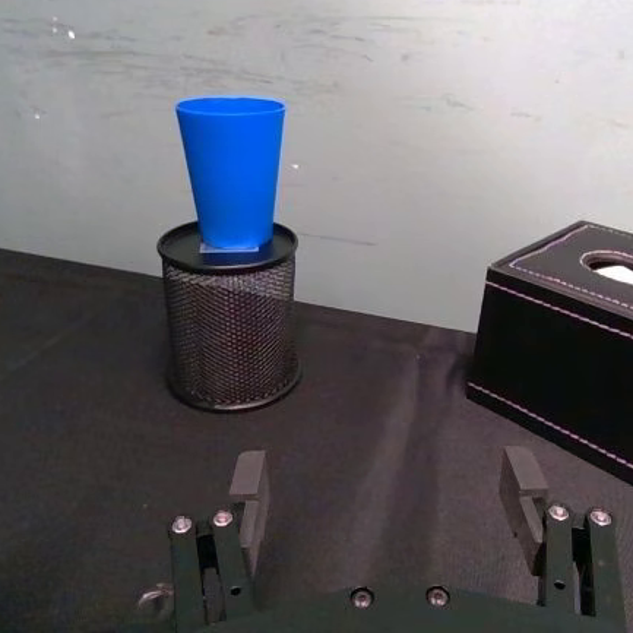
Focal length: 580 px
How broad is the blue cup at pixel (231, 135), in cm? 5.0
What is the true length of the blue cup at pixel (231, 135), not its size in pixels, in cm? 9.4
